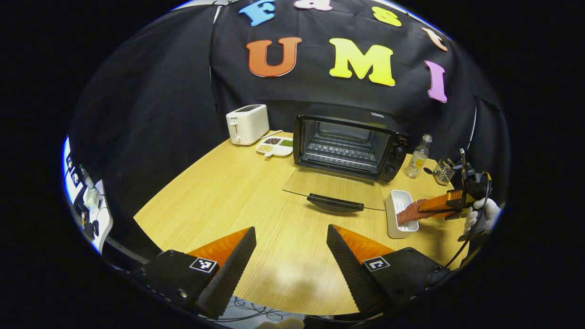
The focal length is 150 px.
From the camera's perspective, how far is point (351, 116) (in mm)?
402

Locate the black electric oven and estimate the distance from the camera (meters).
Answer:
[350,146], 0.531 meters

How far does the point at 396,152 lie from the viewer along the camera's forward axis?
0.335 metres

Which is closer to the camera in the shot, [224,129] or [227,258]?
[227,258]

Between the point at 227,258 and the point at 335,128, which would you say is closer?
the point at 227,258

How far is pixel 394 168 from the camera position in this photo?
0.366m

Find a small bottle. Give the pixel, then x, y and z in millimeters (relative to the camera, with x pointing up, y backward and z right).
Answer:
(416, 159), at (23, -386, 428)

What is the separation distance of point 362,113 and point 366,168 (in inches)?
8.32

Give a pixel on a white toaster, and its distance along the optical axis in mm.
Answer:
(248, 124), 552 mm

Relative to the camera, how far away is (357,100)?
1.950ft

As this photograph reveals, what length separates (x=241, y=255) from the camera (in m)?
0.095

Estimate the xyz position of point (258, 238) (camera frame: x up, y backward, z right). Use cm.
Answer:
(-17.9, -27.9, -7.2)

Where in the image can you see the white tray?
(395, 228)

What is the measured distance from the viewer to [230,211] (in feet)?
1.105

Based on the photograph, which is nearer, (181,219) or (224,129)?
(181,219)

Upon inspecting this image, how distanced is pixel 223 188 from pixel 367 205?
411 mm

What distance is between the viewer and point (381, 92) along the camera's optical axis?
0.539 m

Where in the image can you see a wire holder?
(444, 170)

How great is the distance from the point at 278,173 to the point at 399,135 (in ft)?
1.245

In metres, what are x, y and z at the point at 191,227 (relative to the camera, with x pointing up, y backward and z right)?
(-0.177, -0.279, -0.251)

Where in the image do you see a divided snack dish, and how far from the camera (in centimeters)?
(275, 146), 59.1 centimeters

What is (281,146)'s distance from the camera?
58.5cm

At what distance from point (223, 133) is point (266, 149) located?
1.593ft
